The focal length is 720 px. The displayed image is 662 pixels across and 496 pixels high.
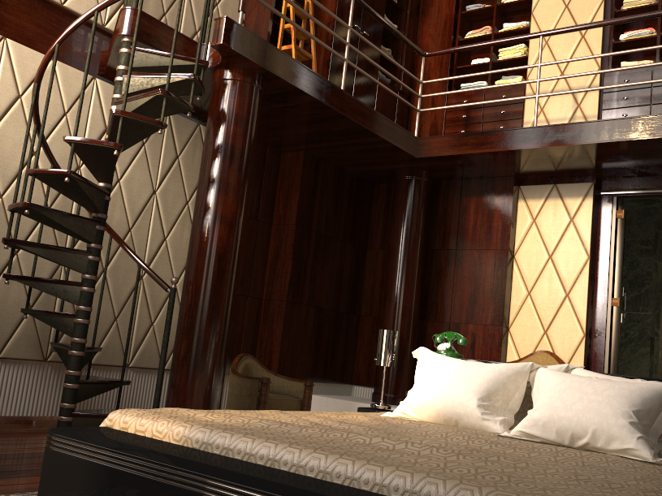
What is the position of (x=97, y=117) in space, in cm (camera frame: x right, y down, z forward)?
(-146, -82, 449)

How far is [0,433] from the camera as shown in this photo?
378 cm

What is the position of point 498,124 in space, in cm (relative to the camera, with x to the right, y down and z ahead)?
(143, -106, 618)

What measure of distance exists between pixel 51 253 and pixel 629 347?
5231 mm

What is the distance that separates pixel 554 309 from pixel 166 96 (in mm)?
3403

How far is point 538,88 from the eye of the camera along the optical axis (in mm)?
5203

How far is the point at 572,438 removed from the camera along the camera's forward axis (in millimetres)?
2419

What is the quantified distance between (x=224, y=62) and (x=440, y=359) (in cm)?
226

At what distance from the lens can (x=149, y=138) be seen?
483cm

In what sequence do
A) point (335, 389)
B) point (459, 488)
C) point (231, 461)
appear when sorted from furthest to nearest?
point (335, 389) → point (231, 461) → point (459, 488)

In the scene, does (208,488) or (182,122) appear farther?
(182,122)

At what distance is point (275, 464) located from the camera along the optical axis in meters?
1.68

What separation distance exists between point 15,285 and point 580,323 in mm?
3915

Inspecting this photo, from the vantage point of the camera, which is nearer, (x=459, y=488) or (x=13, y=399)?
(x=459, y=488)

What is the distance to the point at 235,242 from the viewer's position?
13.6 feet

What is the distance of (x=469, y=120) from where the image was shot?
20.9ft

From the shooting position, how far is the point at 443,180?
6210 mm

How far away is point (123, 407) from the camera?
469 centimetres

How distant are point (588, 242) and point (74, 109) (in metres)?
3.78

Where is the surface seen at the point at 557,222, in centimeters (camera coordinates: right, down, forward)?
(177, -20, 566)

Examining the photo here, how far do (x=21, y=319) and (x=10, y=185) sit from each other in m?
0.76

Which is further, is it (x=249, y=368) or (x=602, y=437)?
(x=249, y=368)

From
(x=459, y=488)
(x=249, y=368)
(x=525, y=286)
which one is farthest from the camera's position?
(x=525, y=286)
